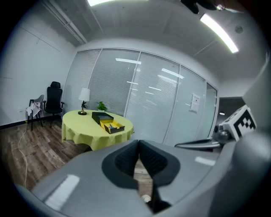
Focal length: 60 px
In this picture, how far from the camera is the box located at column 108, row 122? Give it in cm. 75.8 cm
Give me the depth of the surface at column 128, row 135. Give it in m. 0.714 m
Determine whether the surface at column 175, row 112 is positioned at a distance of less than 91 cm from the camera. nope
